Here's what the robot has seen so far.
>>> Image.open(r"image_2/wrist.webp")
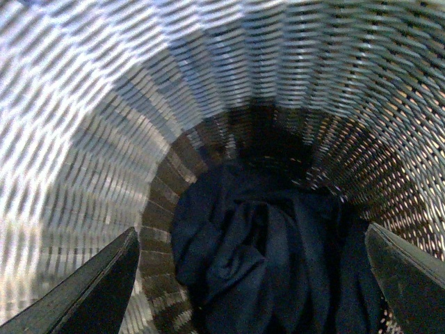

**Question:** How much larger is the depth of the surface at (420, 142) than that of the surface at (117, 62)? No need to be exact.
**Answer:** By about 5 cm.

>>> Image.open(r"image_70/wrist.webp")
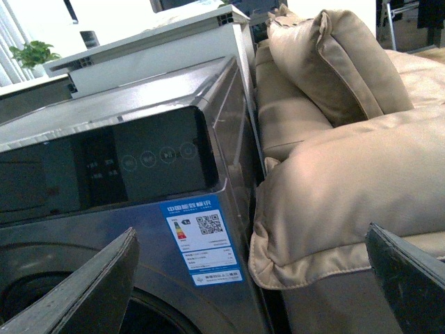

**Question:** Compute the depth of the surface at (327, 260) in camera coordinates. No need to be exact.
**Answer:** It's about 33 cm away.

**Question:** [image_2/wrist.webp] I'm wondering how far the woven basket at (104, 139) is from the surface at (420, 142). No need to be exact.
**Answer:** Around 33 cm.

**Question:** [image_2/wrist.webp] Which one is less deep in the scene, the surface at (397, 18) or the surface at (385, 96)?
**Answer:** That's the surface at (397, 18).

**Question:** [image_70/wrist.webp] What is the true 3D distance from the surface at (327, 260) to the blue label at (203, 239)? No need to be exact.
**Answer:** About 15 cm apart.

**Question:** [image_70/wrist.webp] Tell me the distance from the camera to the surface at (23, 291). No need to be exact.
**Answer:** Estimated at 42 cm.

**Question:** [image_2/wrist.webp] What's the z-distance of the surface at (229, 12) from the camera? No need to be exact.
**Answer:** 24 cm or so.

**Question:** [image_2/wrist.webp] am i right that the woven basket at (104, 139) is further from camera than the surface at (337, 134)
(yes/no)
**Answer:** no

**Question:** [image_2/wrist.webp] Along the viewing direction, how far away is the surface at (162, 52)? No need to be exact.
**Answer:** Roughly 27 cm from the viewpoint.

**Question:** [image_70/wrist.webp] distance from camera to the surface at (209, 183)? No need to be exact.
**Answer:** About 29 cm.

